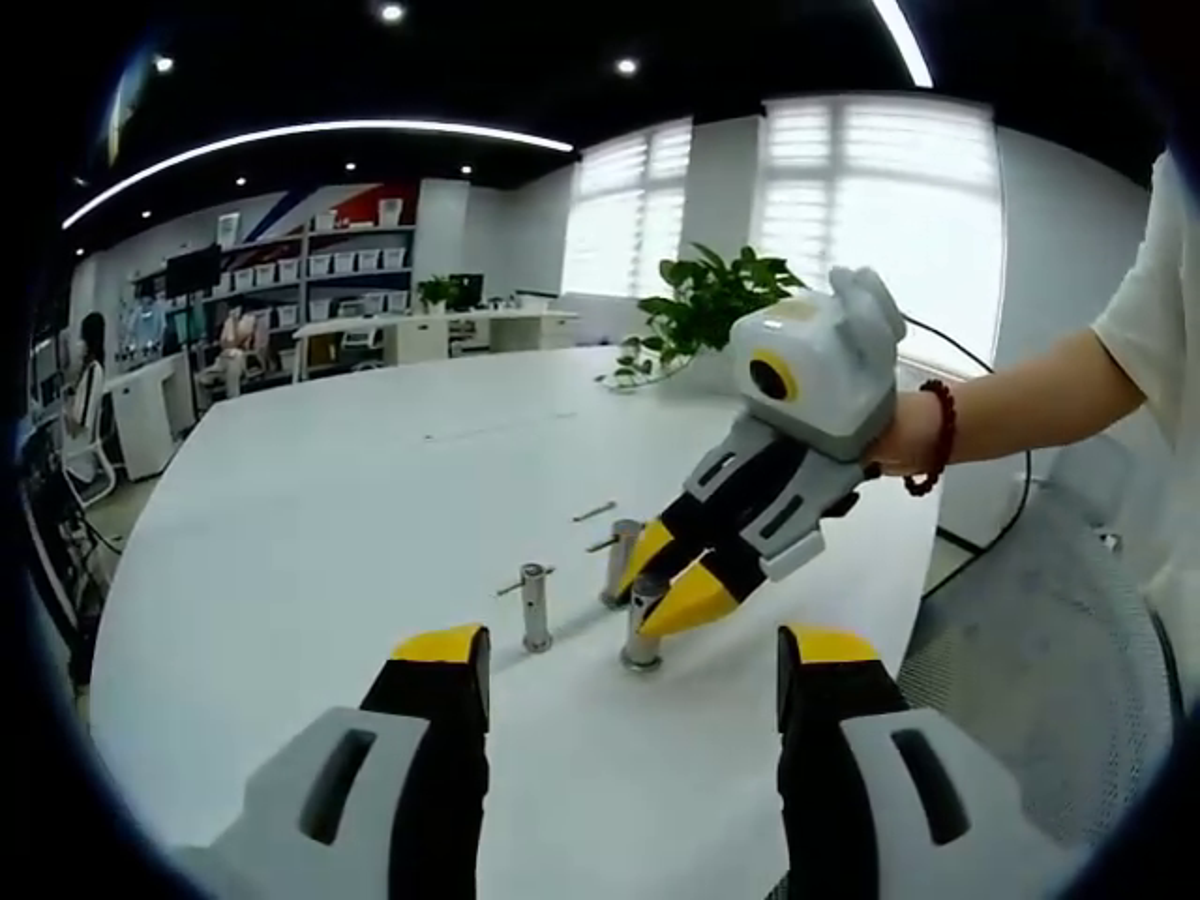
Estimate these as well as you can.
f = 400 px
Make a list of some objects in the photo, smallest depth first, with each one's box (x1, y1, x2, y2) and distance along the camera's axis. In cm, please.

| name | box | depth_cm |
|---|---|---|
| green potted plant | [613, 244, 806, 386] | 84.2 |
| white office desk | [292, 309, 578, 382] | 253.4 |
| white window blind | [562, 120, 692, 298] | 326.9 |
| white storage bin | [356, 249, 381, 272] | 362.0 |

